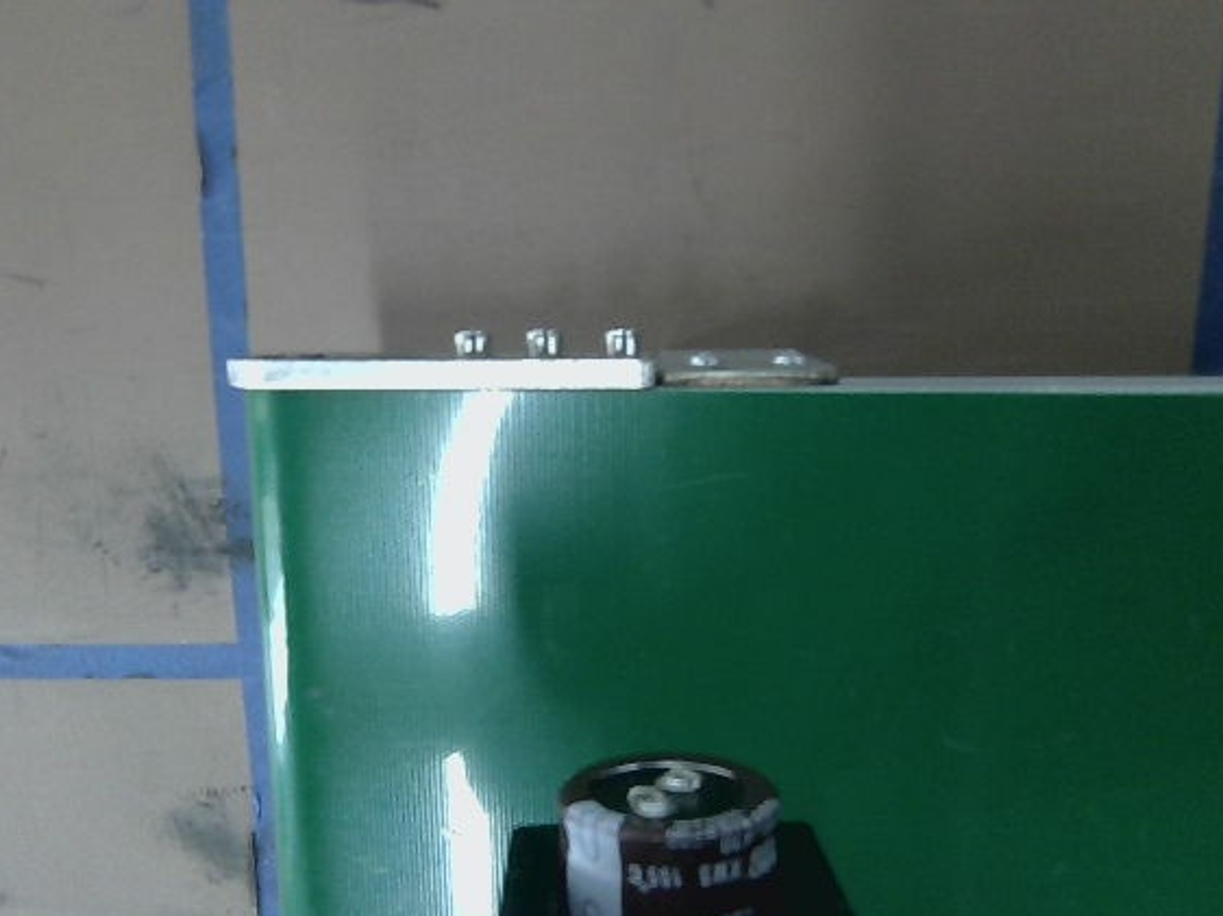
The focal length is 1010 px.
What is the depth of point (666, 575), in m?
0.19
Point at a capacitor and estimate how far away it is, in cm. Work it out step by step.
Location: (669, 836)
Edge pixels: (569, 902), (780, 897)
Span in the image = sqrt((780 - 569)**2 + (902 - 897)**2) = 211 px
Actual span ~ 2.8 cm
Depth = focal length * actual span / span in the image = 1010 * 2.8 / 211 = 13.4 cm
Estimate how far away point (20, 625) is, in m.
0.28
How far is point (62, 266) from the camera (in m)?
0.26
